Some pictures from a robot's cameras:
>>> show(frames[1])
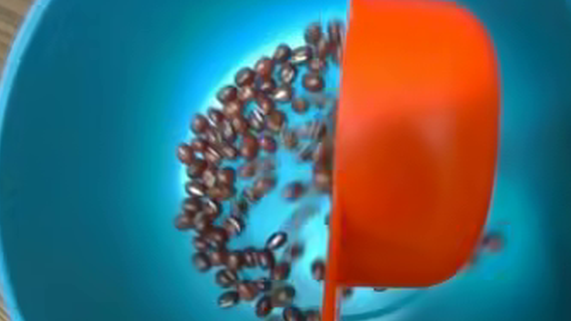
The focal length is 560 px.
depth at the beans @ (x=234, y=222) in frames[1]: 19.6 centimetres
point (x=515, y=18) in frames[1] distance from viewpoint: 15.4 centimetres
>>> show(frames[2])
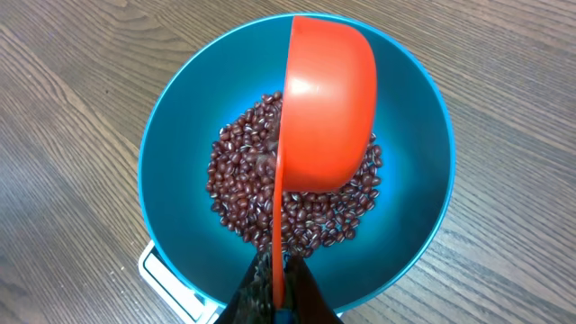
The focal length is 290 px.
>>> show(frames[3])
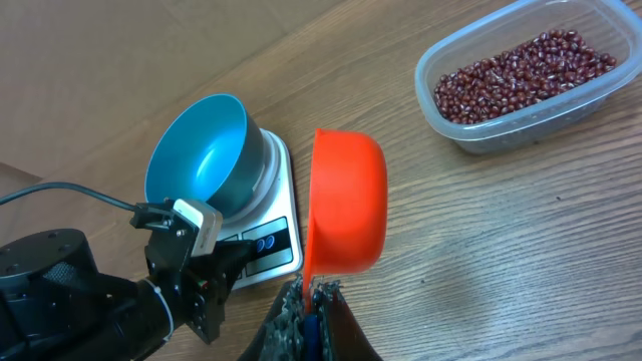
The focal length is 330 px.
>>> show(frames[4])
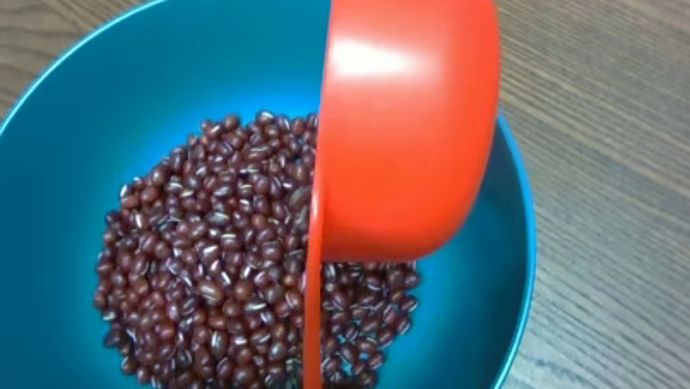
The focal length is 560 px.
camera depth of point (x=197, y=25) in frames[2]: 32.3 centimetres
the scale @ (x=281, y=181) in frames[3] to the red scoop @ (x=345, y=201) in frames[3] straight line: 32.5 centimetres
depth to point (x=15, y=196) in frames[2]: 30.5 centimetres
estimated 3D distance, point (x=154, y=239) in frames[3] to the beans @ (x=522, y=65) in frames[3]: 37.1 centimetres
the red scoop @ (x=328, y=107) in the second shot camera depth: 9.1 centimetres
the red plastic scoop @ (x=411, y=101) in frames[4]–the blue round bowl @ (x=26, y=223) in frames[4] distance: 14.8 centimetres
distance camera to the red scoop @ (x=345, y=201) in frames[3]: 8.9 centimetres
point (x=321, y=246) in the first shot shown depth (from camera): 19.0 centimetres
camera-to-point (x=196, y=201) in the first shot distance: 19.8 centimetres
